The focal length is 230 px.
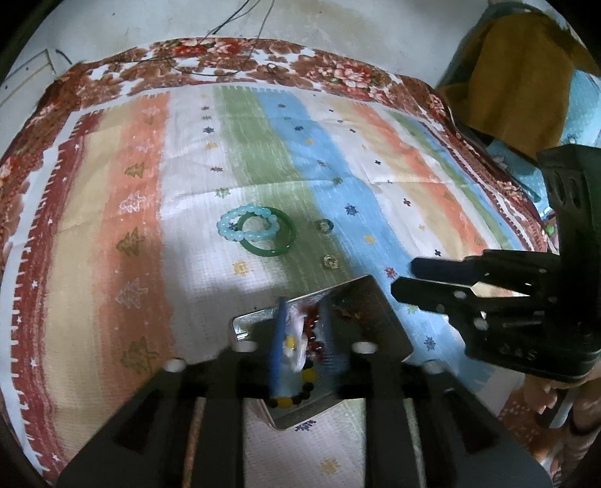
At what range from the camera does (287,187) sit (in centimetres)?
34.3

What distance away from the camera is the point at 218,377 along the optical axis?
6.6 cm

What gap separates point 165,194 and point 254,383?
293mm

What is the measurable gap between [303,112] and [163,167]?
368 mm

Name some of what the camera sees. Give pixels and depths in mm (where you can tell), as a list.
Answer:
- mustard cloth [518,75]
- green bangle [271,236]
- clear white bracelet [295,342]
- light blue bead bracelet [244,223]
- metal tray [379,311]: 215 mm

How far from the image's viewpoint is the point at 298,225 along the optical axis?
1.023ft

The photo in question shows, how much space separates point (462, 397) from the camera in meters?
0.049

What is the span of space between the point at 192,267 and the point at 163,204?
0.106m

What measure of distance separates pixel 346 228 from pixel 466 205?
1.464 ft

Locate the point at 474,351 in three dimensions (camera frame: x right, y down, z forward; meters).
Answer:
(0.075, 0.045, 0.074)

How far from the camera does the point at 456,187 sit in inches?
22.29

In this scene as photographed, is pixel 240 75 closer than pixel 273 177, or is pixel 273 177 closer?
pixel 273 177

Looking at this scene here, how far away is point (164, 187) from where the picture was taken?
0.906 ft

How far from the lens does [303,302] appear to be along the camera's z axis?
19.4cm

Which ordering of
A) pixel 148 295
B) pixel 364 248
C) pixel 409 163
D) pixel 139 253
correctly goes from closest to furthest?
pixel 148 295 → pixel 139 253 → pixel 364 248 → pixel 409 163

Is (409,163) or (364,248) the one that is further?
(409,163)

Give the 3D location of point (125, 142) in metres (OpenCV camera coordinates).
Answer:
(-0.326, -0.192, 0.294)

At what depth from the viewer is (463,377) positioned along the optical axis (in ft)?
0.805
